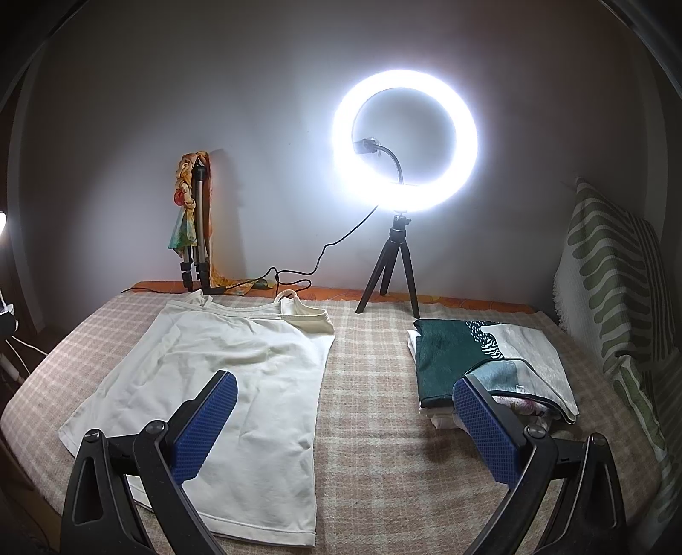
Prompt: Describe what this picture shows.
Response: A pair of grippers with blue pads reaches over a checked cloth surface holding a cream garment laid flat and a stack of folded fabric, with a lit ring light, a folded stand draped in colourful cloth and a patterned cushion around them.

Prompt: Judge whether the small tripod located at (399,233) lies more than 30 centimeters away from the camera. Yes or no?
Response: yes

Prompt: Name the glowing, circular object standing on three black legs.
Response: It is a ring light on a small tripod.

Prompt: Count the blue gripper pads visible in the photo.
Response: There are two blue gripper pads.

